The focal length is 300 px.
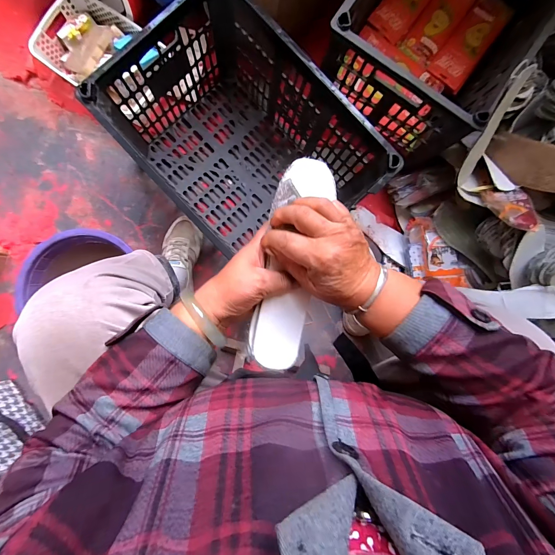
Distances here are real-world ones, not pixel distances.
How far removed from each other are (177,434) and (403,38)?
3.162 ft

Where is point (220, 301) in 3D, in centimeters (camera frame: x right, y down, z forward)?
(-5.9, 2.3, 29.9)

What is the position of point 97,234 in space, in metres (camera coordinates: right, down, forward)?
(-0.406, -0.098, 0.639)

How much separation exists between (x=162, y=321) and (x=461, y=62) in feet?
3.07

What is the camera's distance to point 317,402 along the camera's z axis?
0.25m

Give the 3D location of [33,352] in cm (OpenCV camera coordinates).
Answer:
(-24.9, 7.6, 29.2)

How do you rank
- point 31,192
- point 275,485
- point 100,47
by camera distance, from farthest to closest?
1. point 31,192
2. point 100,47
3. point 275,485

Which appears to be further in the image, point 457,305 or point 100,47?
point 100,47

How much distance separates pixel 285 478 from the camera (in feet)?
0.64

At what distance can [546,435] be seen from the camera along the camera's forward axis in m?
0.25

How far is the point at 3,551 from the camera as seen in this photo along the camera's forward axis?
0.14m

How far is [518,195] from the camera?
0.61 metres

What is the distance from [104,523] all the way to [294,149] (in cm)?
78.4

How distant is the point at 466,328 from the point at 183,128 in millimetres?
762

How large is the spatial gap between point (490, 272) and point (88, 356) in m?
0.78

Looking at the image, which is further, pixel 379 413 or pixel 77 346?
pixel 77 346

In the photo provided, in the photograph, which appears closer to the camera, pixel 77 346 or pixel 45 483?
pixel 45 483

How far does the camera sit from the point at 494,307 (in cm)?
64.7

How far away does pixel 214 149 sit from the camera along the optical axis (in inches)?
30.12

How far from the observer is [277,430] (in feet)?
0.74

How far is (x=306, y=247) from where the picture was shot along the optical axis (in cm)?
27.6

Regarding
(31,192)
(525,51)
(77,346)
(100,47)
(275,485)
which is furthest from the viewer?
(31,192)

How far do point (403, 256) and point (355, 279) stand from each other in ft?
1.84
